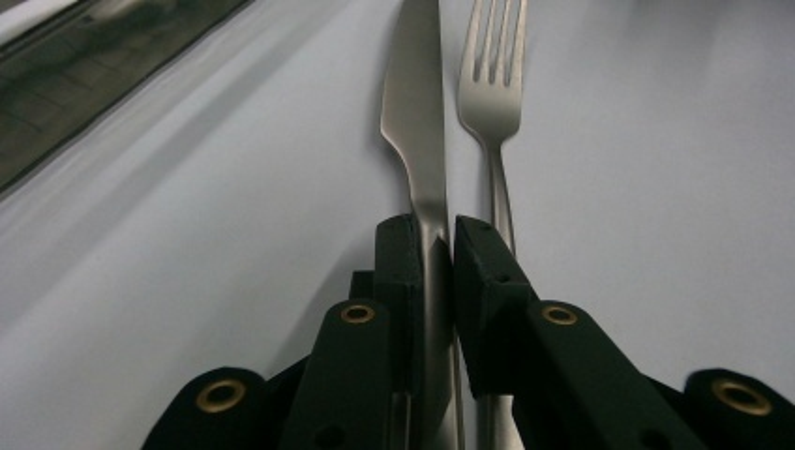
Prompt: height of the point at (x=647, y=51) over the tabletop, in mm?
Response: 0 millimetres

